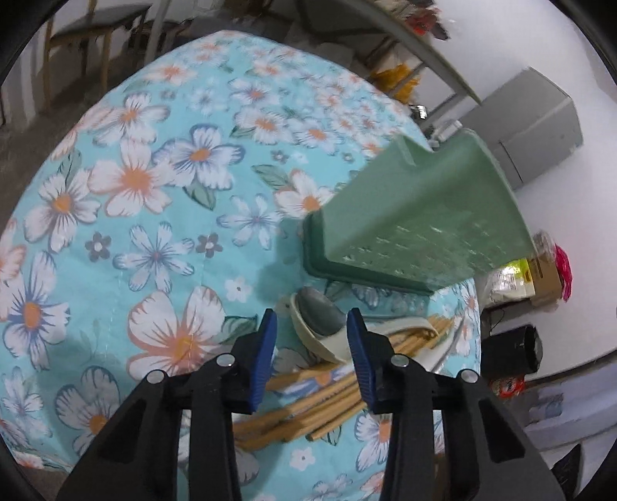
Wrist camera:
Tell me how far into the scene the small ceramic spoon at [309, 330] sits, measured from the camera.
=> 13.6 centimetres
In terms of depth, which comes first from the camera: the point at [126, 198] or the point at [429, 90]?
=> The point at [126, 198]
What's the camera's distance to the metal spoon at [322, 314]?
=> 15.4 centimetres
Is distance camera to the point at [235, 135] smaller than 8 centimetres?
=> Nope
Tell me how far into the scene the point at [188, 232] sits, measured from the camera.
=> 13.6 centimetres
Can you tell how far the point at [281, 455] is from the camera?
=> 11.0 centimetres
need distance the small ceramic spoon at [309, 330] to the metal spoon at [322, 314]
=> 2.1 centimetres
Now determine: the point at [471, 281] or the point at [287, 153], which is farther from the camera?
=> The point at [471, 281]
